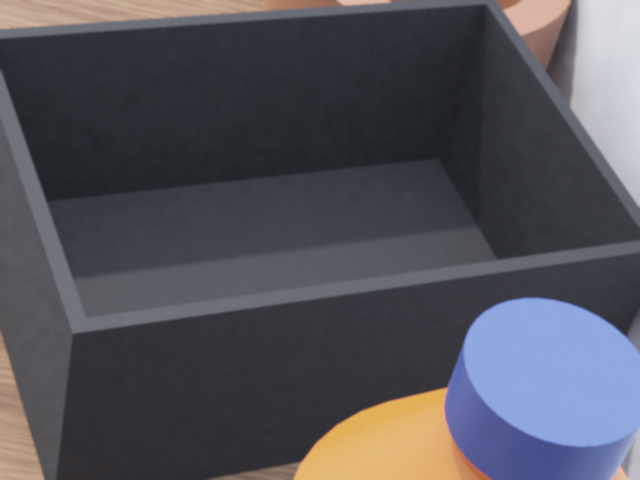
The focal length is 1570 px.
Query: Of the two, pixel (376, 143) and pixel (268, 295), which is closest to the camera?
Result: Pixel (268, 295), I think.
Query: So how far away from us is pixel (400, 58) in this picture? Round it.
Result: That's 0.48 metres.
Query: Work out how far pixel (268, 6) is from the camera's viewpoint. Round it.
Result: Pixel (268, 6) sits about 0.54 metres away.
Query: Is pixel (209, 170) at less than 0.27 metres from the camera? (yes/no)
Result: No
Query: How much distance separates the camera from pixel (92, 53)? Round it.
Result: Pixel (92, 53) sits about 0.44 metres away.
